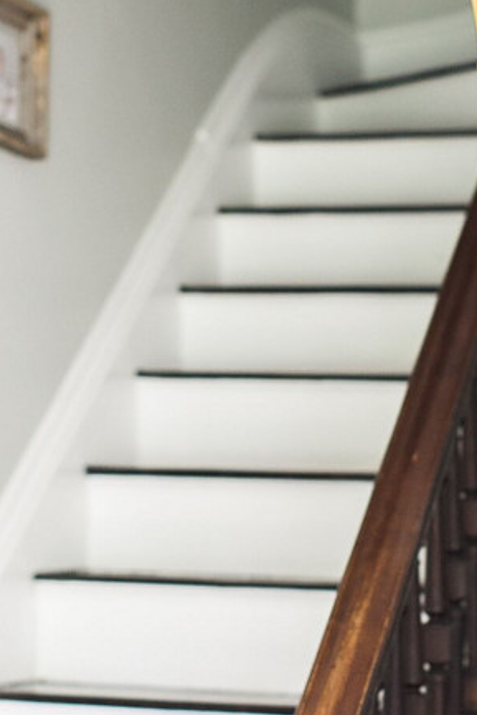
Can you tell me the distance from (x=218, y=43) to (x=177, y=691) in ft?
5.94

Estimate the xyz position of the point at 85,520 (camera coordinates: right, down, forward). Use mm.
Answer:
(-312, 332, 3657)

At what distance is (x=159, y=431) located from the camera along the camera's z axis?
386cm

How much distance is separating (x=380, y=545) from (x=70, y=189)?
1.42 m

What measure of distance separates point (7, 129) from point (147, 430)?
0.80 m

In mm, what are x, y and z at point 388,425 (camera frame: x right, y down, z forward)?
(312, 140, 3718)

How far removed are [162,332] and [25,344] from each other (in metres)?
0.60

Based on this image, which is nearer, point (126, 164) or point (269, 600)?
point (269, 600)

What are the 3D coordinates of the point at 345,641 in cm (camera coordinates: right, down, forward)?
(14, 37, 237)

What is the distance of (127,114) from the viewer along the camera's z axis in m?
3.95

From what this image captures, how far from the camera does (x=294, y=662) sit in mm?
3284

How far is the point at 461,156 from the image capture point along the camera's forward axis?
14.4ft

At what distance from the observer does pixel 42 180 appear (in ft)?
11.7

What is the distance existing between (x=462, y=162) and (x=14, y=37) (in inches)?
54.1

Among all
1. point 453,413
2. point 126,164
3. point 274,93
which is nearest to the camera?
point 453,413

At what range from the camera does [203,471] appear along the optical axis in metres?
3.64

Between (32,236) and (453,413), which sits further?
(32,236)

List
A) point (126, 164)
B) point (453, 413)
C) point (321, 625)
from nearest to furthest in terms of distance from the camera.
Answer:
point (453, 413) < point (321, 625) < point (126, 164)

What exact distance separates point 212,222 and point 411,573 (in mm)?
1875

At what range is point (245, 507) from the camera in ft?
11.7

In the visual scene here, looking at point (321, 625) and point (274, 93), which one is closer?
point (321, 625)

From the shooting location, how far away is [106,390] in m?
3.75

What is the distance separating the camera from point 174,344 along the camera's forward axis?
4.07 meters
